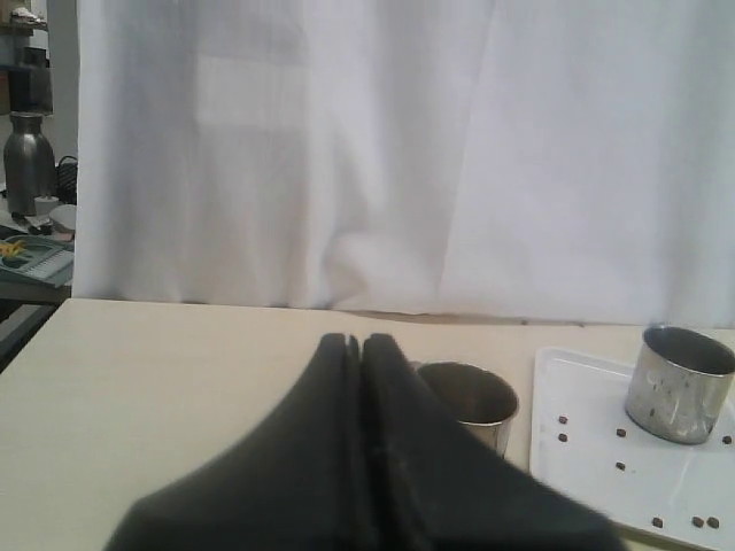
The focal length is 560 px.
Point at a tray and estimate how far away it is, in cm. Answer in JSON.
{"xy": [674, 482], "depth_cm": 46.9}
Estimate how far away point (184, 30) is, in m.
0.586
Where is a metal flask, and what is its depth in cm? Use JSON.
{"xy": [29, 154], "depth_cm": 94.8}
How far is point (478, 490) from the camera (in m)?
0.062
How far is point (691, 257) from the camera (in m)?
0.745
